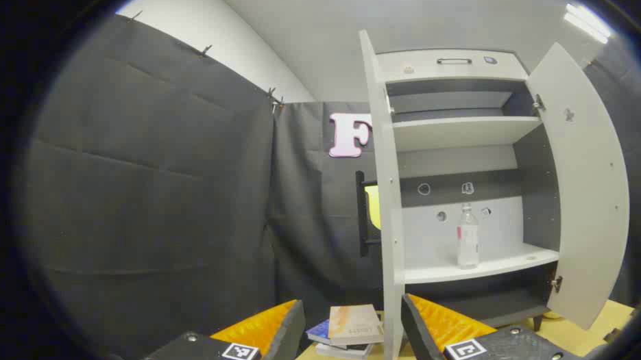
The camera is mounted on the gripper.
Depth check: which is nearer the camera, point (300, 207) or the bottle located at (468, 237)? The bottle located at (468, 237).
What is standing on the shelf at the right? A clear bottle.
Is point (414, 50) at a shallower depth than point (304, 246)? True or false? True.
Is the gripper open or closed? It is open.
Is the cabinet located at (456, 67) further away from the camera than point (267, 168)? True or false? False.
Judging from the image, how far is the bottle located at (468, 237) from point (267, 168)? 104.9 centimetres.
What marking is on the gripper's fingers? Each finger has a black and white square marker on it.
